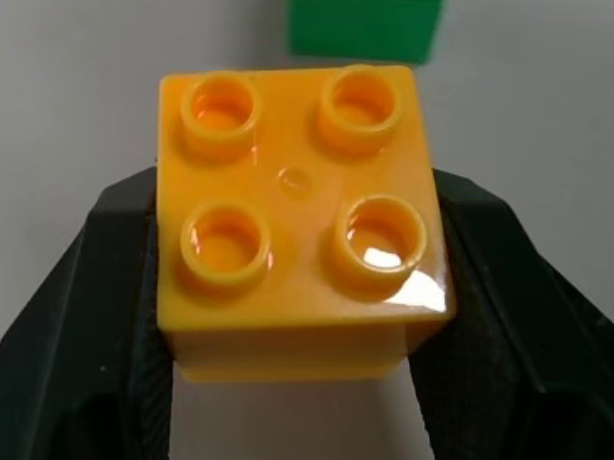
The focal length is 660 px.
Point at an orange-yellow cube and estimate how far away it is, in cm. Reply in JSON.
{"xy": [301, 244], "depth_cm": 7.6}
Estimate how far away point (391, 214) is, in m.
0.074
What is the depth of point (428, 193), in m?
0.077
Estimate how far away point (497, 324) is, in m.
0.065
